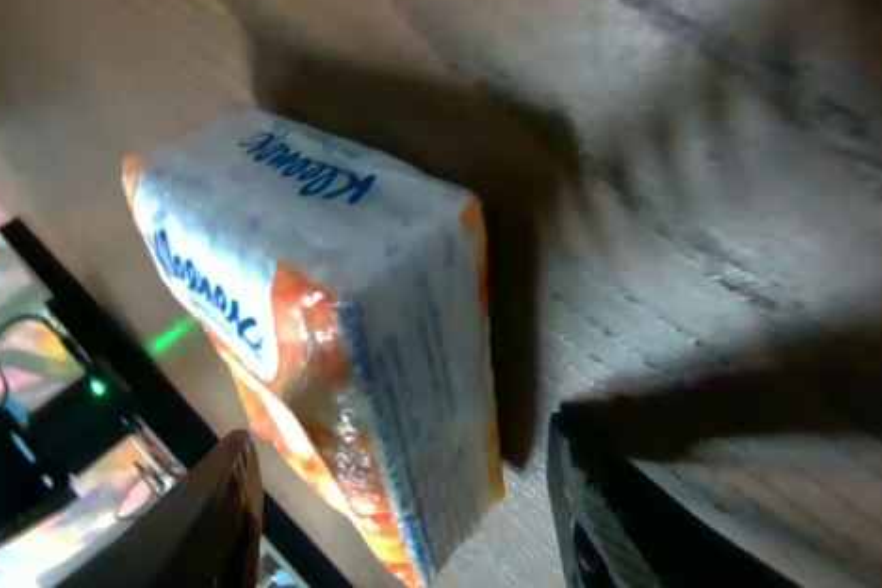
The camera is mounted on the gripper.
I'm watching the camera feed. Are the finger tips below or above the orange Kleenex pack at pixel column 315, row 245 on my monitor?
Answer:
below
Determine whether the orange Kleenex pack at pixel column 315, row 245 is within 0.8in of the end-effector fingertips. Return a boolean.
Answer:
false
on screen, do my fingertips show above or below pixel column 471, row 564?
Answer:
above
